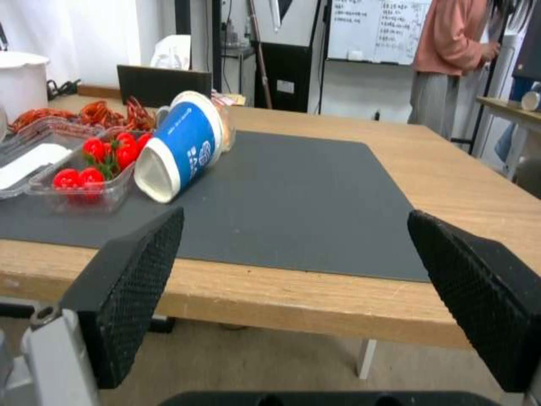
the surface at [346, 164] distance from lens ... 45.7 cm
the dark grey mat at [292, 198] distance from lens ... 34.9 cm
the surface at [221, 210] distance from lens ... 31.7 cm
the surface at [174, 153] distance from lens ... 31.4 cm
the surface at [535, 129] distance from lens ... 102.5 cm
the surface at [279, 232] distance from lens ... 28.6 cm
